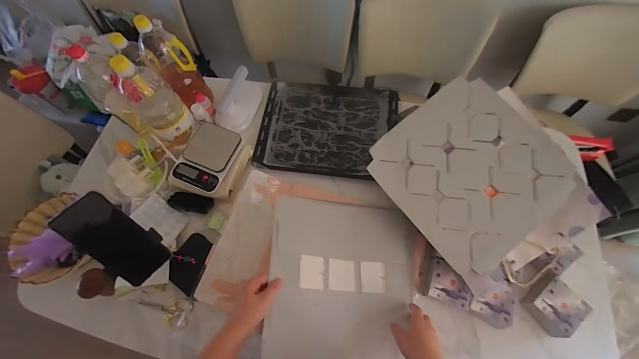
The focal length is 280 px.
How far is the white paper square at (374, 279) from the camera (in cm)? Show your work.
Edges: (372, 261), (372, 293)
Actual size across the view ≈ 7.0 cm
Apparent size = 293 − 261 = 32 px
Distance = focal length × actual size ÷ apparent size = 280 × 7.0 ÷ 32 = 61.2 cm
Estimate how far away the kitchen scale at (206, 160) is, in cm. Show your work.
Edges: (218, 126), (196, 193)
Actual size across the view ≈ 18.9 cm
Apparent size = √((218 − 196)² + (193 − 126)²) = 71 px
Distance = focal length × actual size ÷ apparent size = 280 × 18.9 ÷ 71 = 74.5 cm
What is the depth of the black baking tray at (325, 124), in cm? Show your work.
Edges: (264, 109), (396, 124)
Actual size across the view ≈ 39.1 cm
Apparent size = √((396 − 264)² + (124 − 109)²) = 133 px
Distance = focal length × actual size ÷ apparent size = 280 × 39.1 ÷ 133 = 82.3 cm
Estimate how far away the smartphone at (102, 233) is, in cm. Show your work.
Edges: (69, 206), (157, 269)
Actual size across the view ≈ 17.7 cm
Apparent size = √((157 − 69)² + (269 − 206)²) = 108 px
Distance = focal length × actual size ÷ apparent size = 280 × 17.7 ÷ 108 = 45.9 cm
